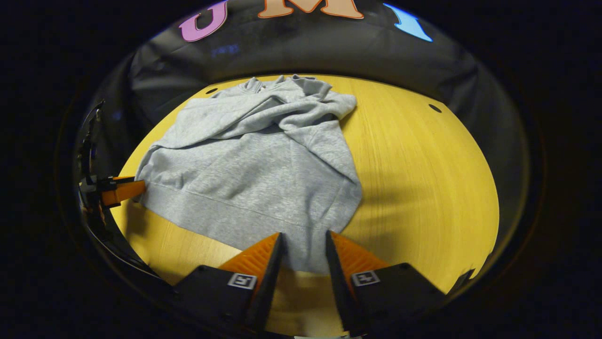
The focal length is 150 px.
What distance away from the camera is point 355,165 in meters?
0.20

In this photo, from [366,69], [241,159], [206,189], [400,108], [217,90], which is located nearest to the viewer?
[206,189]

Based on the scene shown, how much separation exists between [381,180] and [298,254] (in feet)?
0.47

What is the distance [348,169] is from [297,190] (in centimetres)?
6.8

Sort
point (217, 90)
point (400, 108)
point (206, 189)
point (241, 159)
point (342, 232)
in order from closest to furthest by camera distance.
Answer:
point (342, 232) < point (206, 189) < point (241, 159) < point (400, 108) < point (217, 90)

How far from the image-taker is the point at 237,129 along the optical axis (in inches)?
8.61

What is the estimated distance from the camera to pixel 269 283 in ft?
0.21

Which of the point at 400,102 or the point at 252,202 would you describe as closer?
the point at 252,202

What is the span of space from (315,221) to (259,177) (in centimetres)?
9.1

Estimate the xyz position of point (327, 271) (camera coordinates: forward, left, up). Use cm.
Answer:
(11.5, -2.5, -10.7)

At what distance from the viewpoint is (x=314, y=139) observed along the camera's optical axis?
19.7 cm

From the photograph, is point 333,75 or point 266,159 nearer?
point 266,159

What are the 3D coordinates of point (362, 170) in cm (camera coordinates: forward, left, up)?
(19.2, -8.3, 0.5)

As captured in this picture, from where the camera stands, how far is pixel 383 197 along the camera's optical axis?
165 millimetres

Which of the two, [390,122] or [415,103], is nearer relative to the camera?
[390,122]

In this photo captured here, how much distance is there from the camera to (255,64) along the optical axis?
44.1 cm

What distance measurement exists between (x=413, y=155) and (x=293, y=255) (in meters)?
0.25

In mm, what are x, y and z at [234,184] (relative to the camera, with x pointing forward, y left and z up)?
(175, 84, -16)

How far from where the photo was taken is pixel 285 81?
34.2 cm

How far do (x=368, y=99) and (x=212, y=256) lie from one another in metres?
0.47

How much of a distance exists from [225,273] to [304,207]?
0.11 meters

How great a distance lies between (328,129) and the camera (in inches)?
7.94

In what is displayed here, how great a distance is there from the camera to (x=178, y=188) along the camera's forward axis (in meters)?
0.17
